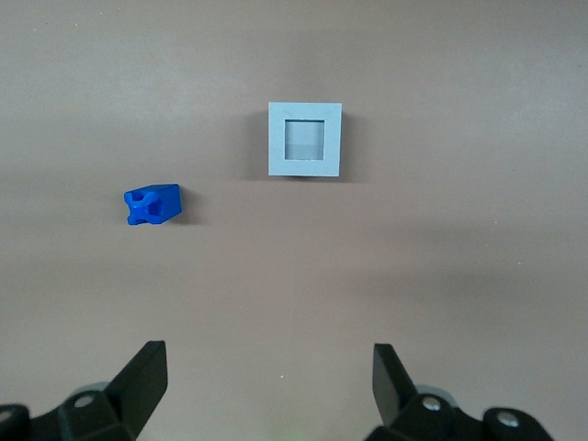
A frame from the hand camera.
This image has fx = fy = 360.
Q: Distance of point <489, 63> relative to point <392, 162>? Answer in centimetres. Number only.
A: 18.9
Q: Kindly provide the distance between point <168, 84> and point <165, 184>. Answer in centimetres. Number only.
A: 14.5
Q: how far away is point <447, 69> from point <270, 305>
Answer in centimetres. Number only.
A: 44.5
